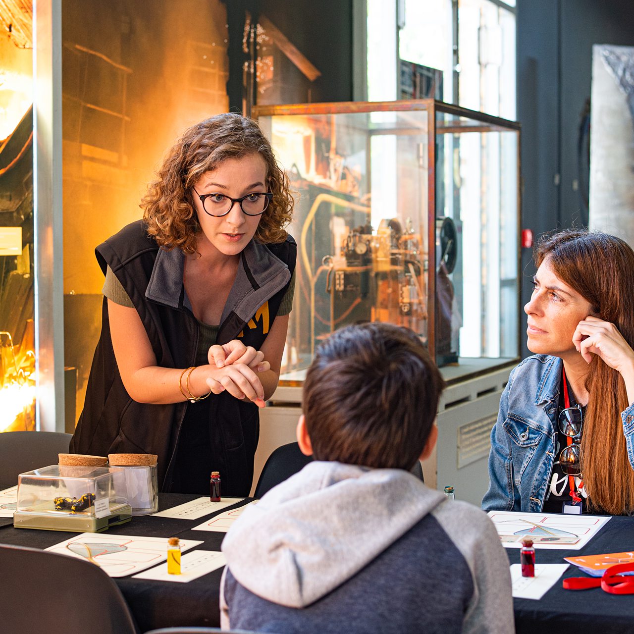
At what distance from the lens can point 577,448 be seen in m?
2.15

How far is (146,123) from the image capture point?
146 inches

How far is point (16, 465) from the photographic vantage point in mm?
2580

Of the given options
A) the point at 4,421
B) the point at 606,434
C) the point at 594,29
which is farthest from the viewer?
the point at 594,29

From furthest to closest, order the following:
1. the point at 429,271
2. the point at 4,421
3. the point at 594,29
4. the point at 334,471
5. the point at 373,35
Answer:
the point at 594,29, the point at 373,35, the point at 429,271, the point at 4,421, the point at 334,471

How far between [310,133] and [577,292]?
2122 millimetres

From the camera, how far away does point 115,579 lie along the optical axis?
1.49 m

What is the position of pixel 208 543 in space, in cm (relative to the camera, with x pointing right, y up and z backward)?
(-21, -45, -172)

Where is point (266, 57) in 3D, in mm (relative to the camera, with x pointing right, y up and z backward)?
(-268, 1371, -4570)

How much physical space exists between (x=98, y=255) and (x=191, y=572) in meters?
0.98

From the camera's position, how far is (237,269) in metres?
2.38

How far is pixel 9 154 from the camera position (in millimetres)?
3117

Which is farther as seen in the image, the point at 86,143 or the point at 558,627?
the point at 86,143

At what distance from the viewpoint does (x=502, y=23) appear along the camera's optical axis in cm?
644

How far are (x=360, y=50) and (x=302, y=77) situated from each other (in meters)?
0.71

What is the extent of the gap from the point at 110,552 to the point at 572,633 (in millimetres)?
852

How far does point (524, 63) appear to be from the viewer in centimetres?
708

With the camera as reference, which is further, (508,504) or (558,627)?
(508,504)

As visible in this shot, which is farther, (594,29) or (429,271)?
(594,29)

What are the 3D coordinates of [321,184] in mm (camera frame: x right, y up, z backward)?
(22, 629, -4129)

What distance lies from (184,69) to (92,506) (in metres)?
2.63

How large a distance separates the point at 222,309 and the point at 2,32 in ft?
4.87

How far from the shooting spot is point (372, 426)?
114 centimetres
